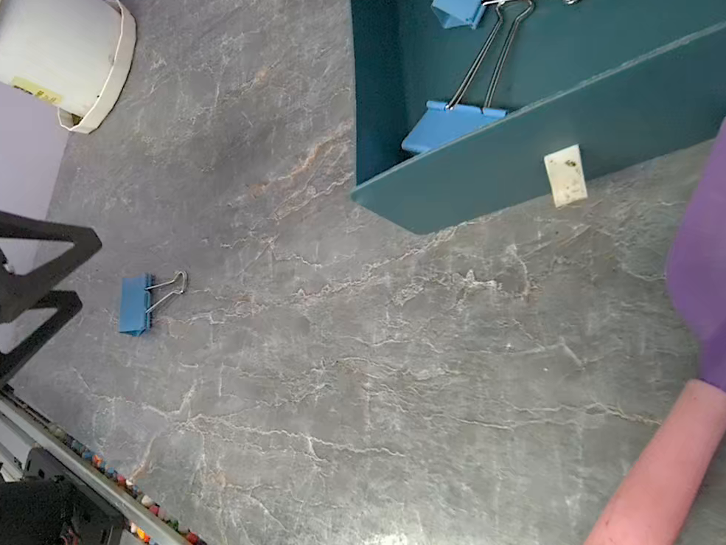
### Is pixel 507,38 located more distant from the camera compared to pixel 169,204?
No

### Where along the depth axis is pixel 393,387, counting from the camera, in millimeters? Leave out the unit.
277

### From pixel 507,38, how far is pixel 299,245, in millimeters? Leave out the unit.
173

